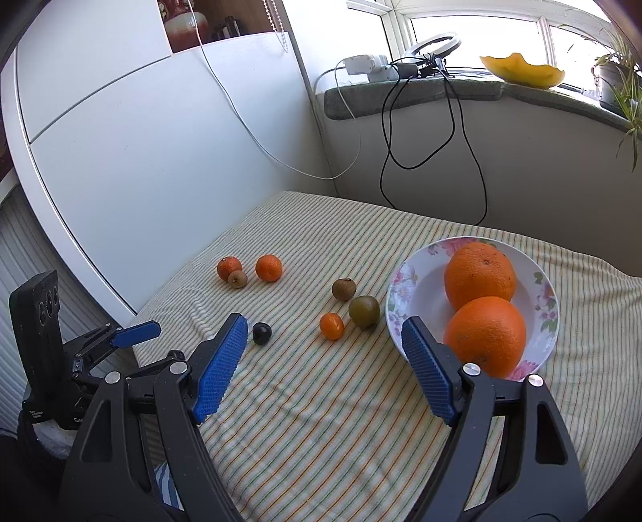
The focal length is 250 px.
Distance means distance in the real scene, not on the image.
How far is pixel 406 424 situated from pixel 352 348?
93 millimetres

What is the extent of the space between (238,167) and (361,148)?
11.69 inches

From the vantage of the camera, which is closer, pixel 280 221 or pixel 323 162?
pixel 280 221

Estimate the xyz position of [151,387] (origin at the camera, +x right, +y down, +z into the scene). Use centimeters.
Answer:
(-5.9, 4.6, 6.0)

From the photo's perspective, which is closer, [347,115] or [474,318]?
[474,318]

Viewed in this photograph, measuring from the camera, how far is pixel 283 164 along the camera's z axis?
1.831 ft

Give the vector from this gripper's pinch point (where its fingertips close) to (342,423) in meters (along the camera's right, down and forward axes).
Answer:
(0.015, 0.104, 0.039)

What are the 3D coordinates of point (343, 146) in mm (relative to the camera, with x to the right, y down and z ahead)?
(54, -276, 595)

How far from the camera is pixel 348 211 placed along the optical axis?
1.360 ft

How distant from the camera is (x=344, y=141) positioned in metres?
0.58

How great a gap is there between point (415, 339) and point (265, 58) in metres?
0.61

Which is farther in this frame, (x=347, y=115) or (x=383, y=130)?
(x=347, y=115)

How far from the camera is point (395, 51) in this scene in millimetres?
841

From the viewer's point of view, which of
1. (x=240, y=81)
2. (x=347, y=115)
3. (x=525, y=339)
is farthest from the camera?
(x=347, y=115)

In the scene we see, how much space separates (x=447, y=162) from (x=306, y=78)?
0.41 metres

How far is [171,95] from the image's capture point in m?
0.32

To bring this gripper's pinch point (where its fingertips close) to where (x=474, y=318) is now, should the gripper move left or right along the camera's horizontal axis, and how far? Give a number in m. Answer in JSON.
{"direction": "right", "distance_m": 0.096}

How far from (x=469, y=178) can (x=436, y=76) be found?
22.6 cm

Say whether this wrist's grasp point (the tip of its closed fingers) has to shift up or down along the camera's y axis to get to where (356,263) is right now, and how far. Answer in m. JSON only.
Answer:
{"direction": "up", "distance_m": 0.024}

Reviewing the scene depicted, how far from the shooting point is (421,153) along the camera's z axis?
0.47 meters

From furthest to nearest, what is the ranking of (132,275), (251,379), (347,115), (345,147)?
(345,147) > (347,115) > (132,275) > (251,379)

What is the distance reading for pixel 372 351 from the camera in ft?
0.72

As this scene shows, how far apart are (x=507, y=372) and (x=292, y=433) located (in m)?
0.17

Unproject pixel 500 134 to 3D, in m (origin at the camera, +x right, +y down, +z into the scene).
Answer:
(0.328, -0.221, 0.329)

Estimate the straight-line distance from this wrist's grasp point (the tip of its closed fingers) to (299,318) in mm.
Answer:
151

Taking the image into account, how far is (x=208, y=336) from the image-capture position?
277 mm

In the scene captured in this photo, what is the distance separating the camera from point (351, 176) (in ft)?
2.12
